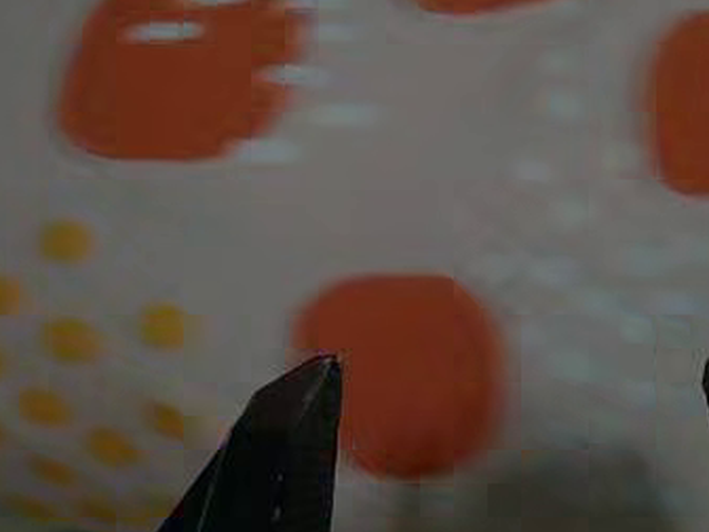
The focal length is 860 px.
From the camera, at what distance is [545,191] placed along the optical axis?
0.735 feet

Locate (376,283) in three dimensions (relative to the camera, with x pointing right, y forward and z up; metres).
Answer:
(0.006, 0.226, -0.005)

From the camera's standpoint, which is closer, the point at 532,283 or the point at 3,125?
the point at 532,283

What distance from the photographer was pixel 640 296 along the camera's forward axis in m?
0.211

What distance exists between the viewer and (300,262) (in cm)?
23.1

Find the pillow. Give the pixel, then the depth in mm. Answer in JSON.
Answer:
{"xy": [475, 91], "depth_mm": 237}

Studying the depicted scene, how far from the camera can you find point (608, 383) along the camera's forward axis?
8.25 inches

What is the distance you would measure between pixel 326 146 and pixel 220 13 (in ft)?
0.194

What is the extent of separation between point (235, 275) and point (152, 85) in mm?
64

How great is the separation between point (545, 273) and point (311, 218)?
6.4 cm

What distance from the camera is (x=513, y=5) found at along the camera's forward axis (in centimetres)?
24.7

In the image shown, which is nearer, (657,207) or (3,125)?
(657,207)

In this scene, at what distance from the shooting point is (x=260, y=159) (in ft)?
0.790

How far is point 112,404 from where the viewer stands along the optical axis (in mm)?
241

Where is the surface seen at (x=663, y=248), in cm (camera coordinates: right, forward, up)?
(7.9, 21.3, 0.5)

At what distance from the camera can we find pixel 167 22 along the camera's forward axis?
10.46 inches

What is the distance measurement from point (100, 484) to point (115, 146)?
0.314 feet
